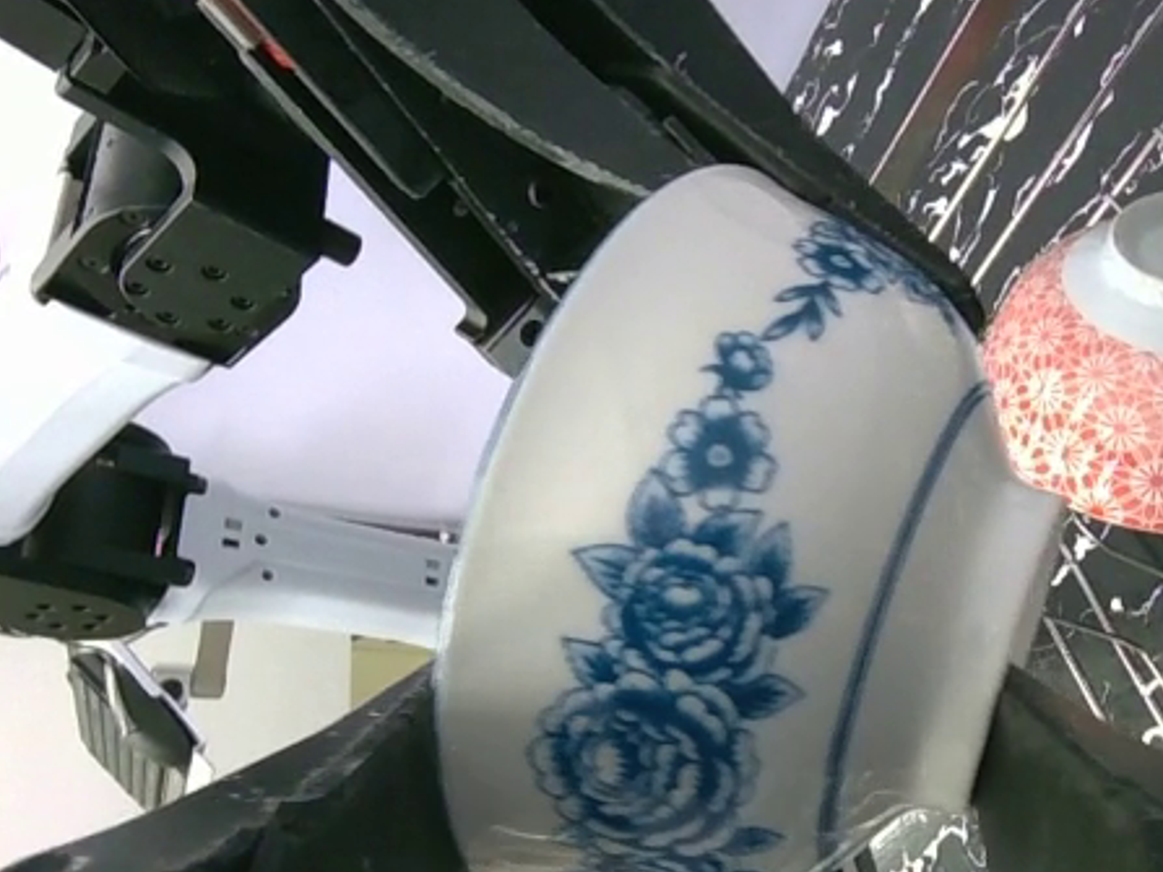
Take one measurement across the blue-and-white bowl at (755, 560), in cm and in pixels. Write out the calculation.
True size ~ 6.4 cm
Edges: (483, 478), (997, 684)
Size in pixels = sqrt((997 - 483)**2 + (684 - 478)**2) = 554 px
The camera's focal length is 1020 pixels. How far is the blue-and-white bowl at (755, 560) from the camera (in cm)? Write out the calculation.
Depth = focal length * true size / size in pixels = 1020 * 6.4 / 554 = 11.8 cm
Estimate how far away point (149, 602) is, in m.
0.46
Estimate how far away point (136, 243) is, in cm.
27.0
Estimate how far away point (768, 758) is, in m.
0.12
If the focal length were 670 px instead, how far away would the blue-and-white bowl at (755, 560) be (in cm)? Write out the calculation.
Depth = focal length * true size / size in pixels = 670 * 6.4 / 554 = 7.7 cm
